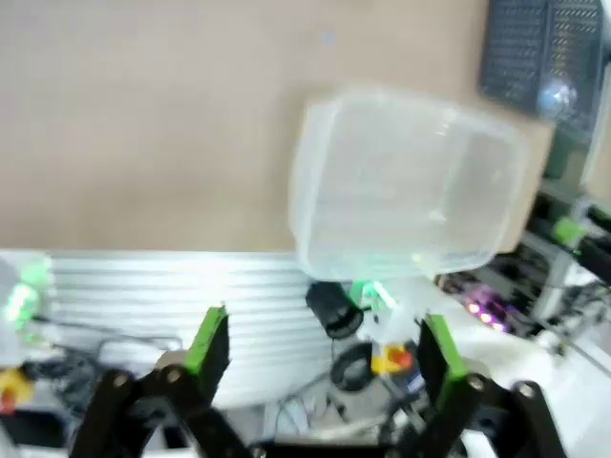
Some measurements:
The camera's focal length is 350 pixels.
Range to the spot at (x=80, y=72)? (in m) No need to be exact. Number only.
0.27
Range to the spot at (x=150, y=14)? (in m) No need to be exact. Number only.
0.27
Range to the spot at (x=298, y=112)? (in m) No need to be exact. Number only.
0.37
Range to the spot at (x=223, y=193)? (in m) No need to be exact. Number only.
0.38
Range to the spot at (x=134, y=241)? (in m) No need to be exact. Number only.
0.37
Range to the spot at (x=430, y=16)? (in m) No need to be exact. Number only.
0.36
